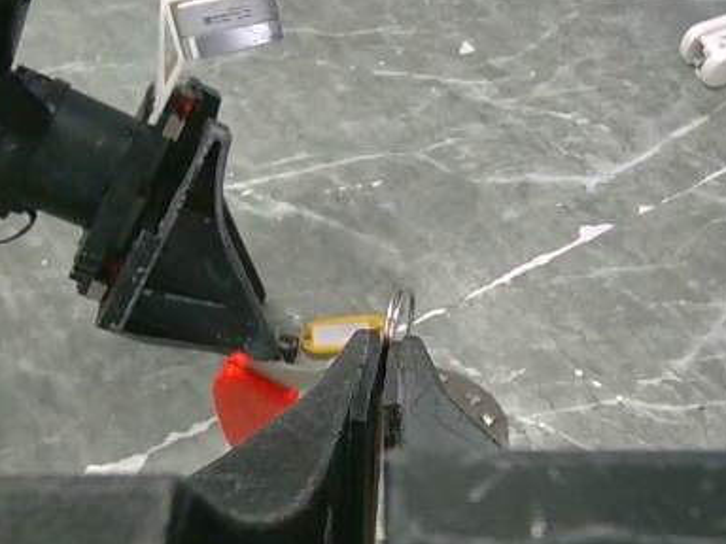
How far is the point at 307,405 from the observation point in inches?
4.09

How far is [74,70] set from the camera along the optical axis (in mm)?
567

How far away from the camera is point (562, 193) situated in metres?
0.45

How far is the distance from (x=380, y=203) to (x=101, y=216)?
20.0cm

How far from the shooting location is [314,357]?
1.354ft

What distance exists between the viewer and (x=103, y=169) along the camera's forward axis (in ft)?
0.98

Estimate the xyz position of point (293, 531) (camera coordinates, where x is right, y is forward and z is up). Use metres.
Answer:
(-0.004, 0.046, -0.016)

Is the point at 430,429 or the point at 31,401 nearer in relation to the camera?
the point at 430,429

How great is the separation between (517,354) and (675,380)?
0.273 ft

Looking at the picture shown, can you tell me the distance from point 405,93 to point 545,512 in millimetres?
498

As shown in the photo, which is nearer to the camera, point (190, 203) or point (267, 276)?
point (190, 203)

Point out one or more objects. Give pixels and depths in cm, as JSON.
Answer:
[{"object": "red tag", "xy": [250, 395], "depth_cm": 35.5}]

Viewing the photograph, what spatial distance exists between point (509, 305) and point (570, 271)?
4.2 cm

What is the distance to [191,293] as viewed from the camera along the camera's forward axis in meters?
0.34

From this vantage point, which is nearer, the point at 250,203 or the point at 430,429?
the point at 430,429

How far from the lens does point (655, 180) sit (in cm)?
44.6

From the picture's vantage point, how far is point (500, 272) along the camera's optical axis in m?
0.42

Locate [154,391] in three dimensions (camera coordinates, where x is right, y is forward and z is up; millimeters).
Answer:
(-113, 414, -65)
